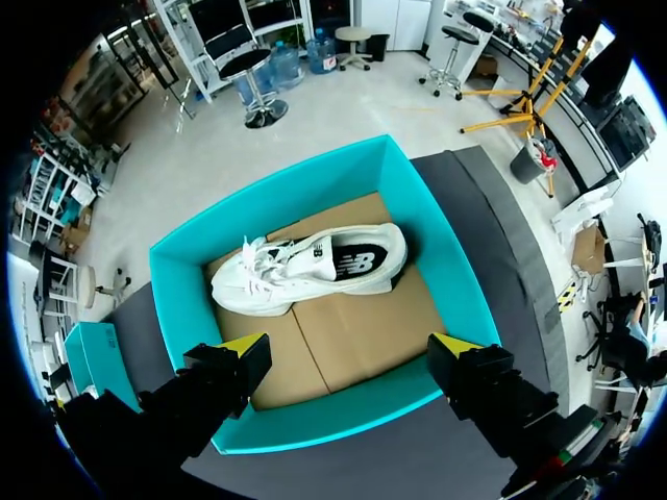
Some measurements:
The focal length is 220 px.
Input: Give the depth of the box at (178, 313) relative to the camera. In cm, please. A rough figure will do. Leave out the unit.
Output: 23
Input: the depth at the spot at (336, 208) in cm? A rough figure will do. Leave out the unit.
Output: 36
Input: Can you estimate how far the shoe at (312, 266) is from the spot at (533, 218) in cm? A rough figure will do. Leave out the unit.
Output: 171
